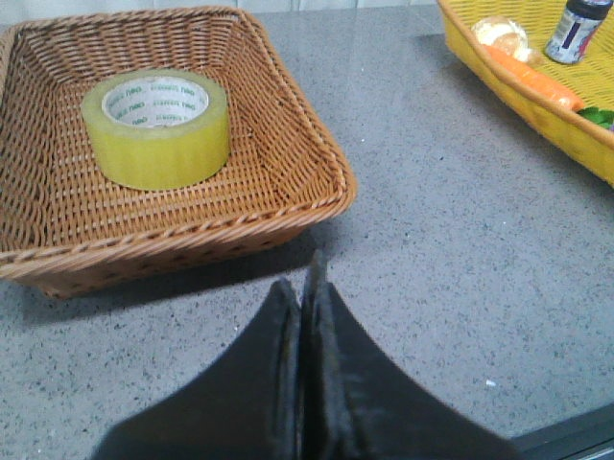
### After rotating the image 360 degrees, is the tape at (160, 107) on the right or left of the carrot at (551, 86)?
left

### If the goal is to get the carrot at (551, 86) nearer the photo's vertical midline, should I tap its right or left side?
right

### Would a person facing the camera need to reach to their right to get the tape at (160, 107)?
yes

